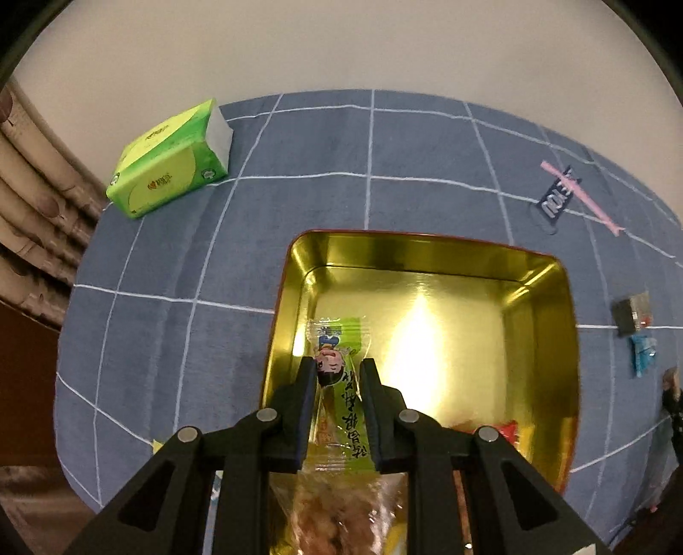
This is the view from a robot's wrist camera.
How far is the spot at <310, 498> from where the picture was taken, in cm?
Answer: 10.0 cm
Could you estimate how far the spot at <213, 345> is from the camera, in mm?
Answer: 174 mm
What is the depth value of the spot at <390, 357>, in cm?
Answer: 16.1 cm
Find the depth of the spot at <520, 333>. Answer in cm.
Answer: 15.6 cm
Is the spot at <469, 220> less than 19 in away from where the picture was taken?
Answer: Yes
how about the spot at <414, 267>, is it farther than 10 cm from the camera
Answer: Yes
